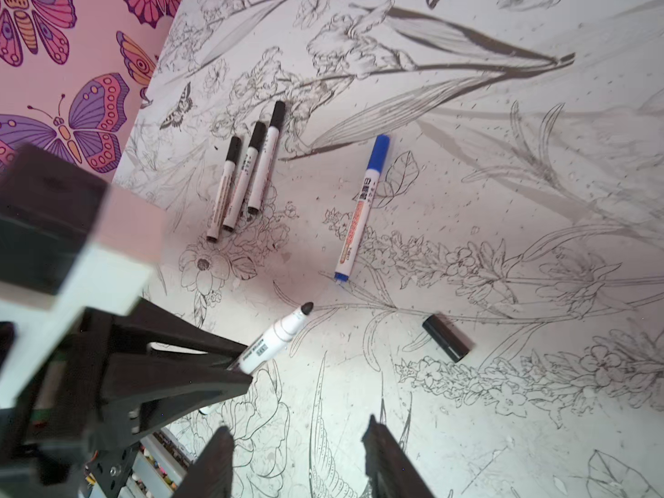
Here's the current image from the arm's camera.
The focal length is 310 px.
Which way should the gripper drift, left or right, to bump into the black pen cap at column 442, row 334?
right
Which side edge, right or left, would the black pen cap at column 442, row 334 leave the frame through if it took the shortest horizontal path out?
right
